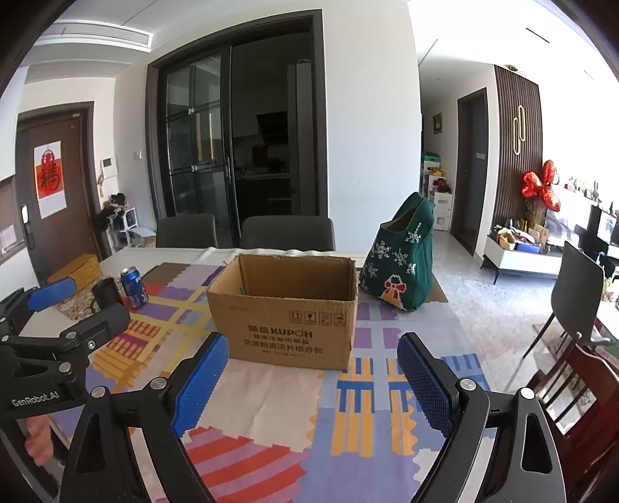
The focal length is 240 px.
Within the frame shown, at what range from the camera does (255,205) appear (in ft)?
11.851

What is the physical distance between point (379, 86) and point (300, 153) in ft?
2.442

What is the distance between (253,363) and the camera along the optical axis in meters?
0.400

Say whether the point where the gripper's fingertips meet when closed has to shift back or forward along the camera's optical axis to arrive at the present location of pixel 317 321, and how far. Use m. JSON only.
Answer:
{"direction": "forward", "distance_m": 0.203}

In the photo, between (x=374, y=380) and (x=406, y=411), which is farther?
(x=374, y=380)

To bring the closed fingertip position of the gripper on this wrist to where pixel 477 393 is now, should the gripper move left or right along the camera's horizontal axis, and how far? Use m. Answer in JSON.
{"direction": "right", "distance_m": 0.060}

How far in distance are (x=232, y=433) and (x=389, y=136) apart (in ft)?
5.073

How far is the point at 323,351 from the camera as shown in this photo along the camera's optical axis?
360 mm

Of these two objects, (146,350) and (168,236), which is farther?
(168,236)

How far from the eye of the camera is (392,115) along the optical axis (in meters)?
1.186

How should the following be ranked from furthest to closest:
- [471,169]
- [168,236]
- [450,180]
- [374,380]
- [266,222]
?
[450,180] > [471,169] > [168,236] > [266,222] > [374,380]

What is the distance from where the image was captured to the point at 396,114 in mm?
1178

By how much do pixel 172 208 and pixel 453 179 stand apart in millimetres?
3642

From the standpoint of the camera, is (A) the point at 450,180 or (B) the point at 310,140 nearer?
(B) the point at 310,140

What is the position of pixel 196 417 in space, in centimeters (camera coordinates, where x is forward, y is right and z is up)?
(7.3, -4.7, -6.0)

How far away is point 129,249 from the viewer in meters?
0.985

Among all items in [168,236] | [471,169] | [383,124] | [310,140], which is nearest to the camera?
[168,236]

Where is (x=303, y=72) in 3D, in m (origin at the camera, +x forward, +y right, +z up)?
(1.271, -0.071, 1.369)

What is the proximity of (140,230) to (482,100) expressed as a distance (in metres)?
4.041

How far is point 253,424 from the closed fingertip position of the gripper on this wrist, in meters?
0.268

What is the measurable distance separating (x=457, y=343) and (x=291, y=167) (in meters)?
1.631

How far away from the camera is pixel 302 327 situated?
341 mm

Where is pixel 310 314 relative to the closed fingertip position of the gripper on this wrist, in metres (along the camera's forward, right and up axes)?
(0.198, -0.005, -0.030)

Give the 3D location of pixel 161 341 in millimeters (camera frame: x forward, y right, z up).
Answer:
(433, -336, -167)

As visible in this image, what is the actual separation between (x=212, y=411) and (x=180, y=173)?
1997mm

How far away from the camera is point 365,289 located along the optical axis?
58.0 cm

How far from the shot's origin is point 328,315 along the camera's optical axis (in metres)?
0.324
